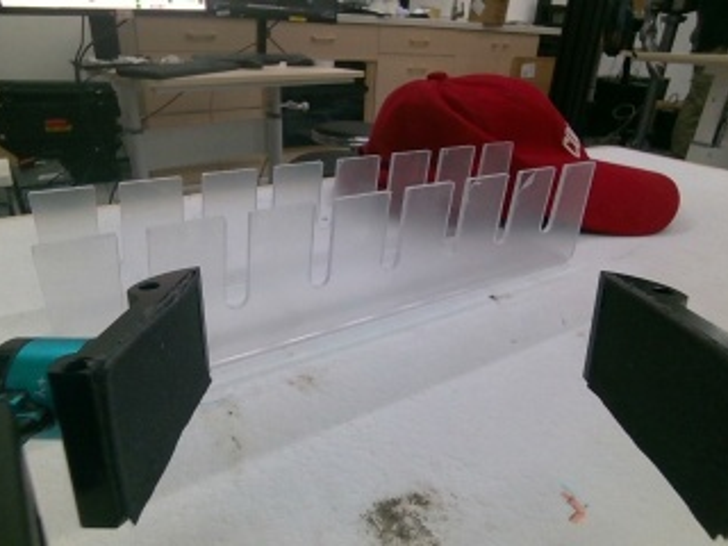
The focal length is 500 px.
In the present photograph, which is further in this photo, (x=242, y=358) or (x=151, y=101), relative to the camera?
(x=151, y=101)

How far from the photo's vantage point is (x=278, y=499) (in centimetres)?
15.7

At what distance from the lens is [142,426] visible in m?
0.072

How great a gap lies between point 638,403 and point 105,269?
6.50 inches

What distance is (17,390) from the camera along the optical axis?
0.072m

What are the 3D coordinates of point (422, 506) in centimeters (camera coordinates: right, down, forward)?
(1.8, 7.4, 15.8)

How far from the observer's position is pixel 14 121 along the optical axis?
2.293 metres

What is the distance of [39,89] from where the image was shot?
2.223 m

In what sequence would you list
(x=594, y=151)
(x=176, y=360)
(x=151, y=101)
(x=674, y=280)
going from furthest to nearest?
(x=151, y=101) → (x=594, y=151) → (x=674, y=280) → (x=176, y=360)

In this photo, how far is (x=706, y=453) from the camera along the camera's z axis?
0.233 ft

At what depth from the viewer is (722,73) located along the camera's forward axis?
2123 mm

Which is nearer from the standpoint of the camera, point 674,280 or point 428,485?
point 428,485

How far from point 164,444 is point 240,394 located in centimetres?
12.3

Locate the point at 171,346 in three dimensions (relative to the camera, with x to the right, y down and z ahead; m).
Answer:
(-0.033, 0.013, 0.083)

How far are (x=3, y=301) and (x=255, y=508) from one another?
7.83 inches

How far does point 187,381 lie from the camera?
0.296ft

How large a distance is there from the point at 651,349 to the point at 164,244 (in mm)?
159

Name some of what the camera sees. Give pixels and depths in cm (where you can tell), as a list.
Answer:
- rack (321, 244): 22.7 cm
- cap (501, 137)
